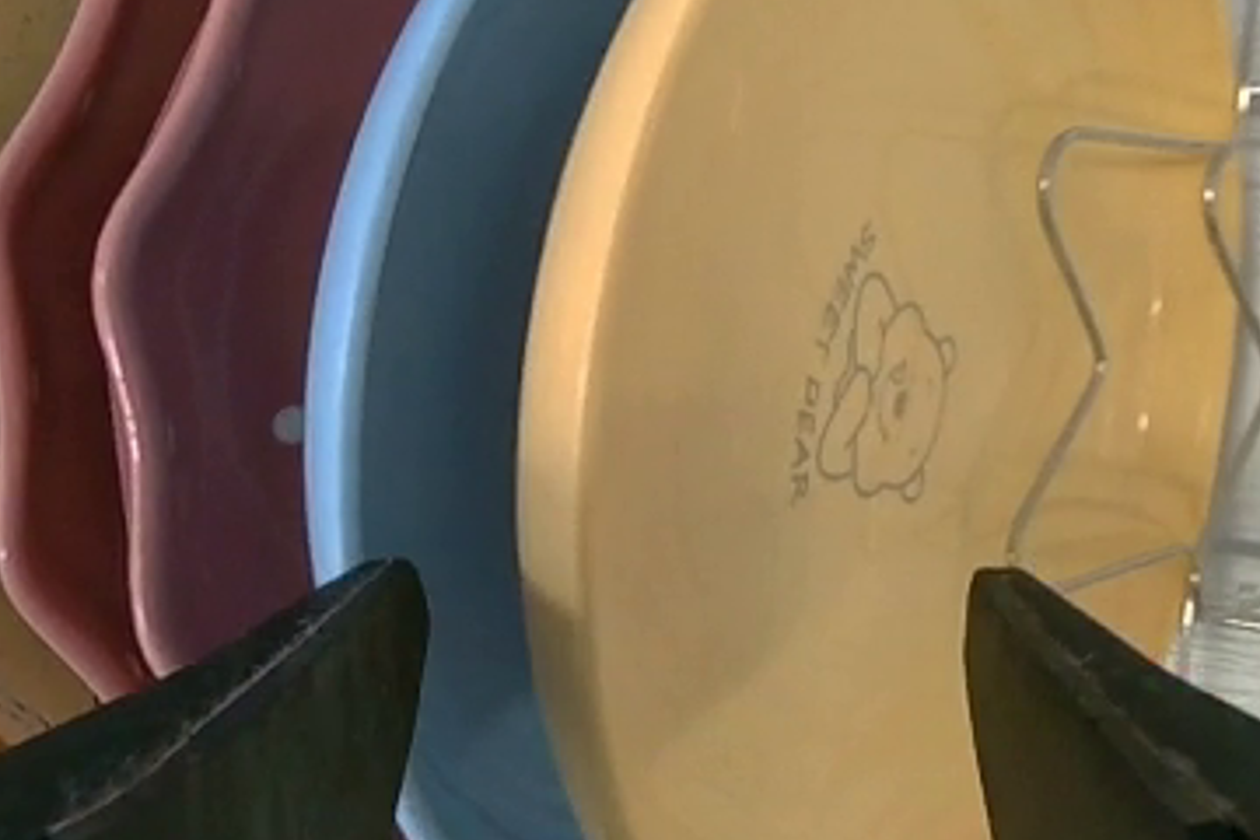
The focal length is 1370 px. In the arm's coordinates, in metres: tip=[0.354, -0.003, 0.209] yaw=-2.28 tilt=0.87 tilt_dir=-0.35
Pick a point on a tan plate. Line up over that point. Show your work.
Tan plate: pixel (806, 369)
Spot straight below the gripper: (823, 533)
Gap right in the picture ≈ -0.002 m
Gap up in the picture ≈ 0.022 m
Picture right, in the arm's axes = (cos(yaw), sin(yaw)) = (cos(-2.28), sin(-2.28)) = (-0.651, -0.759)
Picture up, in the arm's axes = (-sin(yaw), cos(yaw)) = (0.759, -0.651)
Move = gap right * picture right + gap up * picture up = -0.002 * (-0.651, -0.759) + 0.022 * (0.759, -0.651) = (0.018, -0.013) m
Goal = tip + move = (0.354, -0.003) + (0.018, -0.013) = (0.372, -0.016) m
Length of the move = sqrt(0.018^2 + (-0.013)^2) = 0.022 m
Lined up before the move (within 0.02 m)? 0.022 >= 0.02, so no
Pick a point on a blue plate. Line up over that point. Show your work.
Blue plate: pixel (488, 78)
Spot straight below the gripper: (823, 533)
Gap right in the picture ≈ -0.026 m
Gap up in the picture ≈ 0.056 m
Picture right, in the arm's axes = (cos(yaw), sin(yaw)) = (cos(-2.28), sin(-2.28)) = (-0.651, -0.759)
Picture up, in the arm's axes = (-sin(yaw), cos(yaw)) = (0.759, -0.651)
Move = gap right * picture right + gap up * picture up = -0.026 * (-0.651, -0.759) + 0.056 * (0.759, -0.651) = (0.059, -0.017) m
Goal = tip + move = (0.354, -0.003) + (0.059, -0.017) = (0.413, -0.020) m
Length of the move = sqrt(0.059^2 + (-0.017)^2) = 0.061 m
Lined up before the move (within 0.02 m)? 0.061 >= 0.02, so no
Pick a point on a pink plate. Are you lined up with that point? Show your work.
Pink plate: pixel (208, 257)
Spot straight below the gripper: (823, 533)
Gap right in the picture ≈ -0.075 m
Gap up in the picture ≈ 0.037 m
Picture right, in the arm's axes = (cos(yaw), sin(yaw)) = (cos(-2.28), sin(-2.28)) = (-0.651, -0.759)
Picture up, in the arm's axes = (-sin(yaw), cos(yaw)) = (0.759, -0.651)
Move = gap right * picture right + gap up * picture up = -0.075 * (-0.651, -0.759) + 0.037 * (0.759, -0.651) = (0.077, 0.033) m
Goal = tip + move = (0.354, -0.003) + (0.077, 0.033) = (0.431, 0.030) m
Length of the move = sqrt(0.077^2 + 0.033^2) = 0.084 m
Lined up (within 0.02 m)? 0.084 >= 0.02, so no
